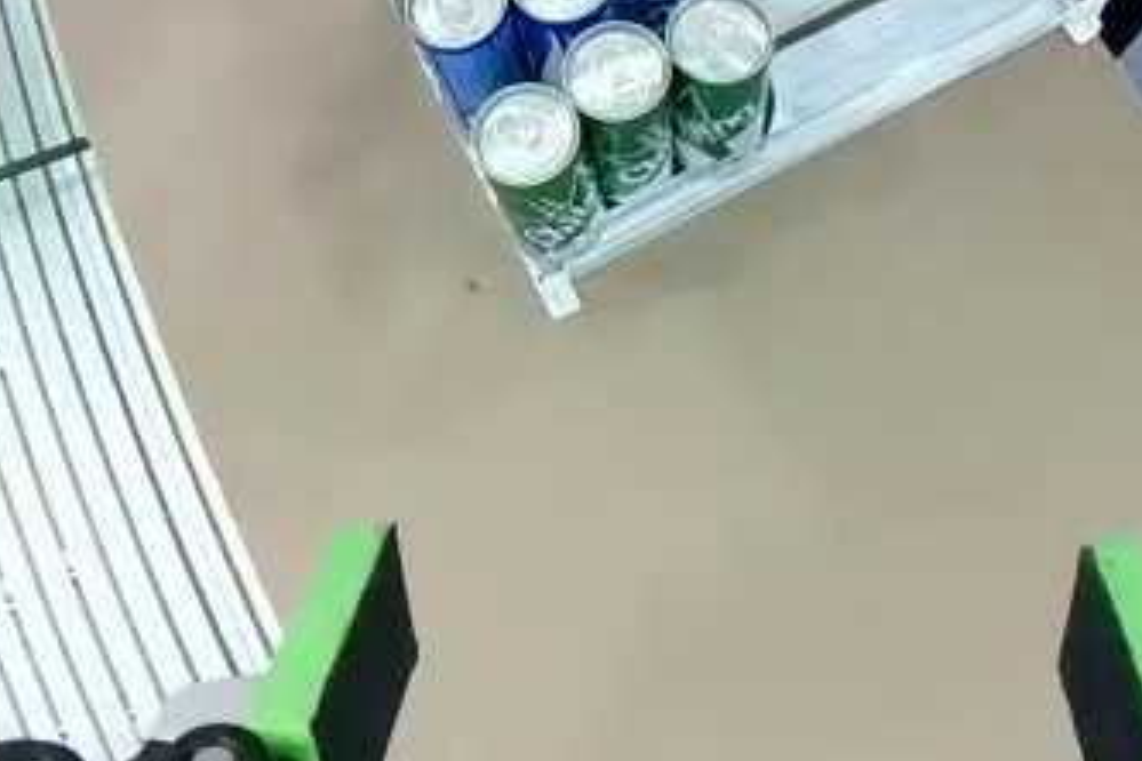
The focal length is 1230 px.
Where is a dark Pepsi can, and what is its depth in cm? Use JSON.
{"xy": [454, 8], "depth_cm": 59.2}
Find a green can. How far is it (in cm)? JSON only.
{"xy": [615, 66], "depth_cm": 58.1}
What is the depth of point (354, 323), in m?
0.689
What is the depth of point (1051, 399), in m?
0.674
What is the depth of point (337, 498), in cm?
65.8
